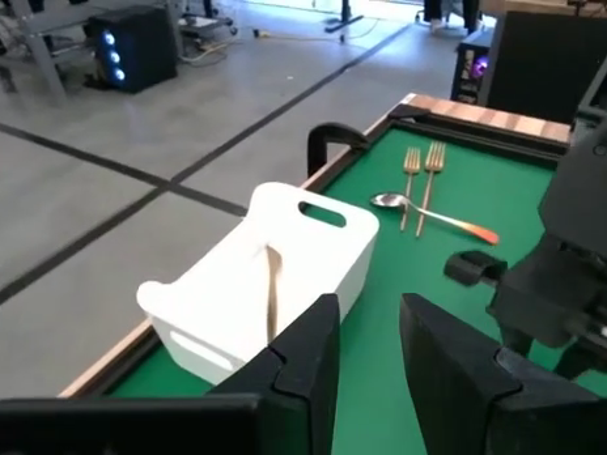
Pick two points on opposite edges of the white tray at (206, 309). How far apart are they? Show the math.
Actual size ≈ 21.4 cm
Edge pixels: (173, 359), (355, 207)
Size in pixels = sqrt((355 - 173)^2 + (359 - 207)^2) = 237 px
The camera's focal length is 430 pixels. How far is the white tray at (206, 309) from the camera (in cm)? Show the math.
Depth = focal length * actual size / size in pixels = 430 * 21.4 / 237 = 38.8 cm
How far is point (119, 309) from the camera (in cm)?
151.8
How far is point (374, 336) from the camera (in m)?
0.404
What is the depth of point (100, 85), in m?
3.209
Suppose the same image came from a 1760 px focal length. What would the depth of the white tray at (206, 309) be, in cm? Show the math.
Depth = focal length * actual size / size in pixels = 1760 * 21.4 / 237 = 158.9 cm
